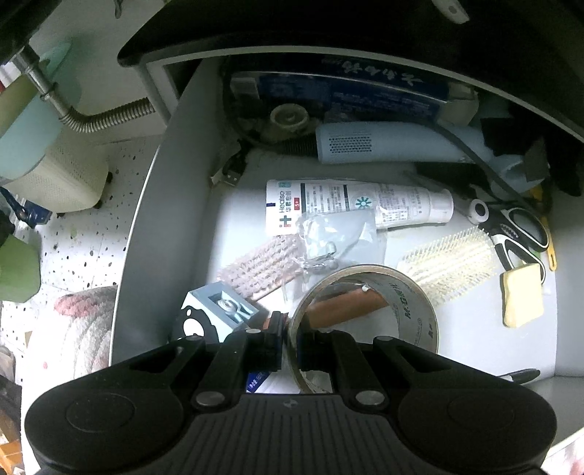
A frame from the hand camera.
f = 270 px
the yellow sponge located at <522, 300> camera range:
19 centimeters.
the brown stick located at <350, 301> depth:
20 centimeters.
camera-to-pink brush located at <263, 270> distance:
21 centimeters.
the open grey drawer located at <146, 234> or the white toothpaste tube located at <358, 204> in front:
The open grey drawer.
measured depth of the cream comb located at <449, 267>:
21 centimeters.
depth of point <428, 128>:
20 centimeters.
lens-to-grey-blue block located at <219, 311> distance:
17 centimeters.
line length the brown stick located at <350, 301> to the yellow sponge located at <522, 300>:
17 centimeters.
